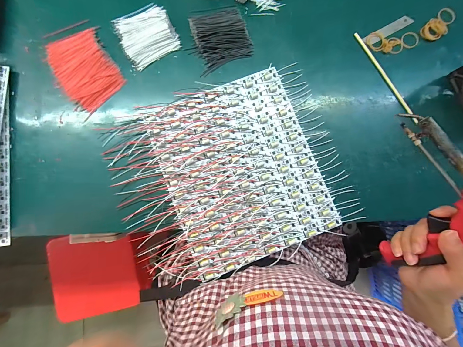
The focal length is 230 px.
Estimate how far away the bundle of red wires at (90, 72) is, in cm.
38.5
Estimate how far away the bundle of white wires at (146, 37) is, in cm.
39.2
